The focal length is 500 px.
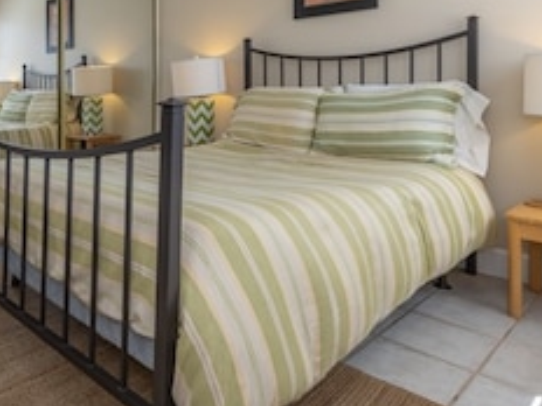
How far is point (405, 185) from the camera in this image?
2125 millimetres

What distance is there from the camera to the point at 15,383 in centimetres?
162

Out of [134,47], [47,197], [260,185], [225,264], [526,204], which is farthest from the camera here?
[134,47]

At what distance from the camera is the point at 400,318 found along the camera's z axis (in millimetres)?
2451

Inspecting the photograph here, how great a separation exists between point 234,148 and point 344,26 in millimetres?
1063

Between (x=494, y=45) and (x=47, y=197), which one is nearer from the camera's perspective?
(x=47, y=197)

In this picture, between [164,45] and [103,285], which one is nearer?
[103,285]

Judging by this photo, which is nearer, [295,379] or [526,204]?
[295,379]

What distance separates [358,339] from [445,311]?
0.93 m

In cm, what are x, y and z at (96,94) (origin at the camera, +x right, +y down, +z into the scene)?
(-142, -87, 376)

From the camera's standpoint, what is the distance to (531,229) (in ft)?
7.98

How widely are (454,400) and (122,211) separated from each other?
1.17 m

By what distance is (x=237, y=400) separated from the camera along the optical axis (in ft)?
4.02

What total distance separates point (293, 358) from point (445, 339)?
1.05 metres

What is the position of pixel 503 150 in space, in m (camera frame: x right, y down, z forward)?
(1.07, -0.32, 2.87)

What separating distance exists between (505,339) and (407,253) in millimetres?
610

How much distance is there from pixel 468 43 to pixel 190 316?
7.42 feet

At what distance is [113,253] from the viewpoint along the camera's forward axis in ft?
4.53

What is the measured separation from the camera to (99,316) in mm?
1469

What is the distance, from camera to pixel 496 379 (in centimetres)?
205

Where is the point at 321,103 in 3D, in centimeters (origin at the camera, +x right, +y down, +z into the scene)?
(23, -57, 282)

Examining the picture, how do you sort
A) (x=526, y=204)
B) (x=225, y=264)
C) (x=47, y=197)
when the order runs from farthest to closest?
(x=526, y=204)
(x=47, y=197)
(x=225, y=264)

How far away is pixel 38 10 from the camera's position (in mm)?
3297
